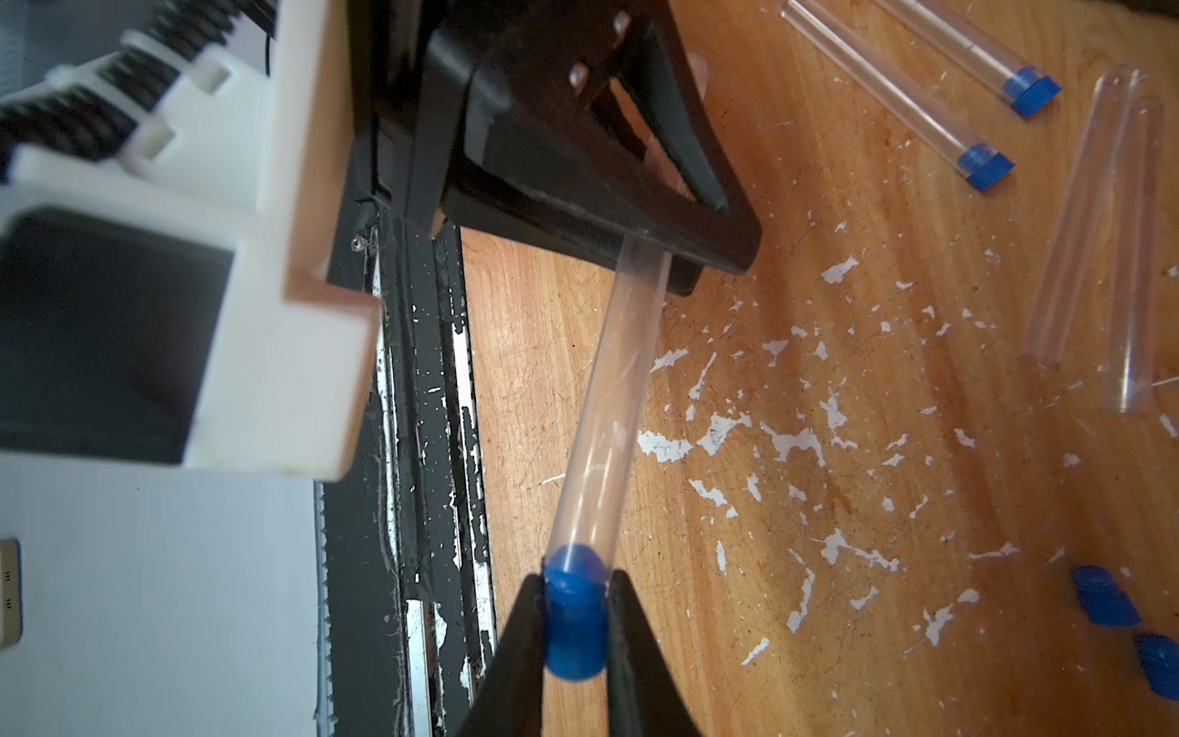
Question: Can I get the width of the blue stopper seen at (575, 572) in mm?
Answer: 12 millimeters

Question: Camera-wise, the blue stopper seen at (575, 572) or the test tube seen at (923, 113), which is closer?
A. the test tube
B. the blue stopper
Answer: B

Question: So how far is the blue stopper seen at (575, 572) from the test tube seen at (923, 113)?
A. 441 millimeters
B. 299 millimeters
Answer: B

